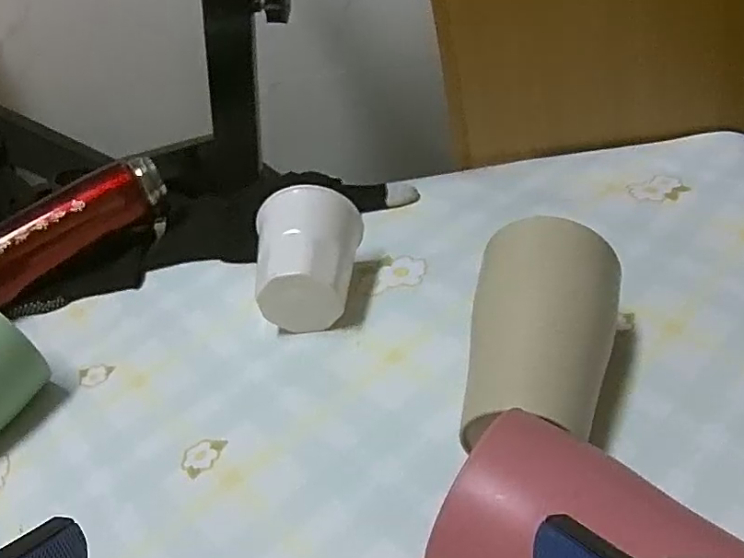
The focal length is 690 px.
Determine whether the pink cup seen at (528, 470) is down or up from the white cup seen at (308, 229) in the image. down
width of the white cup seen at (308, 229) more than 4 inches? no
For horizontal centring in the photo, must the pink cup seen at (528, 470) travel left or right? left
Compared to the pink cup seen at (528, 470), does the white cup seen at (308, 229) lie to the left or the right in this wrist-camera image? left
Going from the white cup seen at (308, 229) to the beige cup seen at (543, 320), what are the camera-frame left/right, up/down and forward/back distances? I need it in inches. 4.0 inches right, 2.2 inches down, 4.1 inches back
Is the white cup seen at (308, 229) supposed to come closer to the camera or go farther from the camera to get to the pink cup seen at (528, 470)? closer
